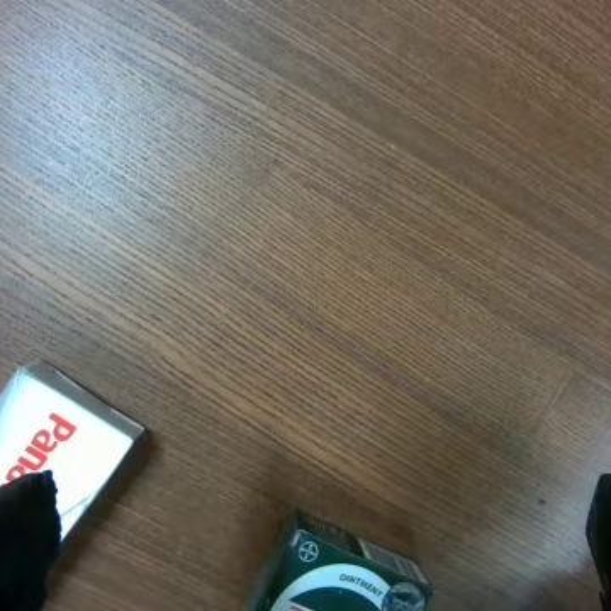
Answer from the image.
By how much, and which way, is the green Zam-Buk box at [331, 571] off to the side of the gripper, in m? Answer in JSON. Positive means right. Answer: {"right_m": 0.002}
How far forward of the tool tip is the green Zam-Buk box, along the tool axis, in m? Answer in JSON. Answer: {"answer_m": 0.075}
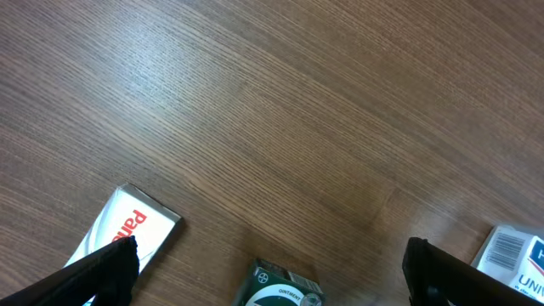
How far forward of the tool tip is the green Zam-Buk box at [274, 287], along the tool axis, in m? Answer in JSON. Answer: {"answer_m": 0.074}
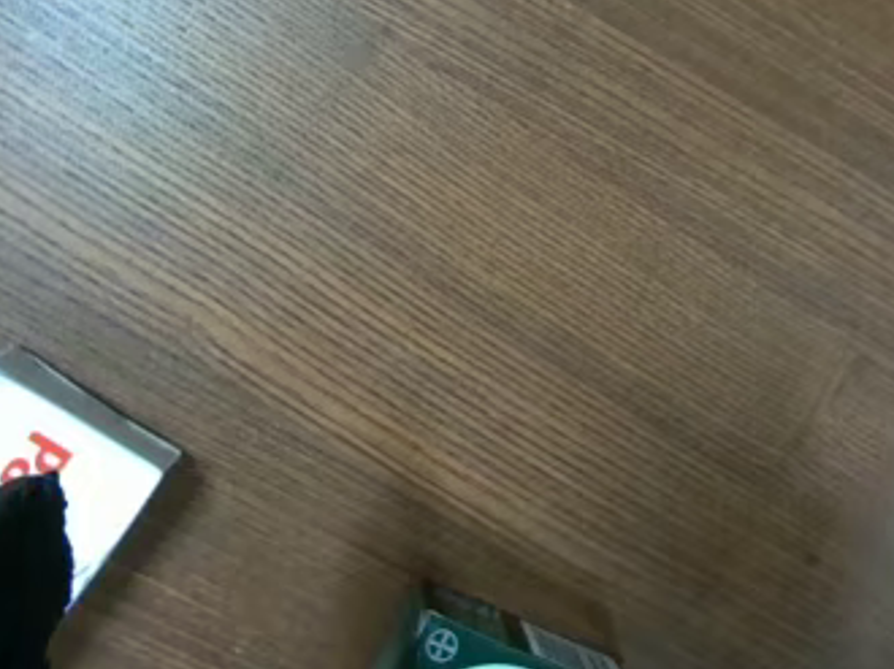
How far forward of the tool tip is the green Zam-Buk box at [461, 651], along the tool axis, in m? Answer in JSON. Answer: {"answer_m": 0.074}
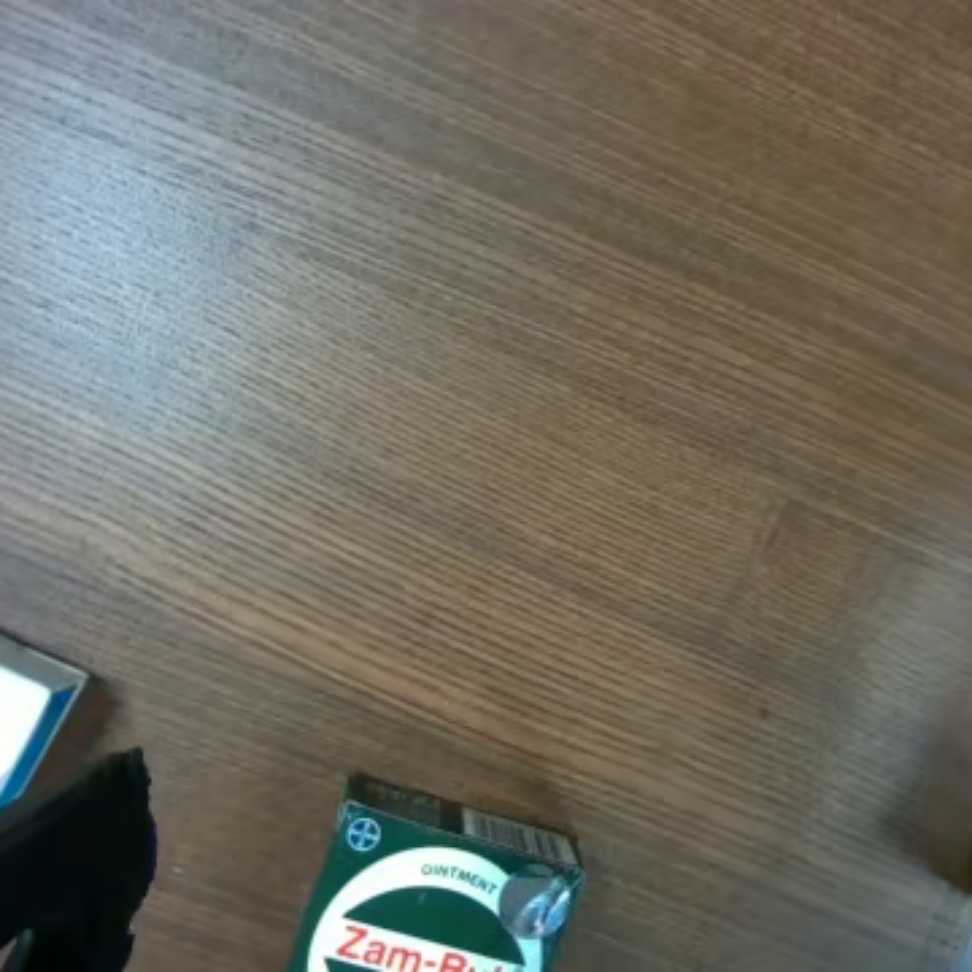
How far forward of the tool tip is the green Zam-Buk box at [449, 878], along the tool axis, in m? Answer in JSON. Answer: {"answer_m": 0.076}
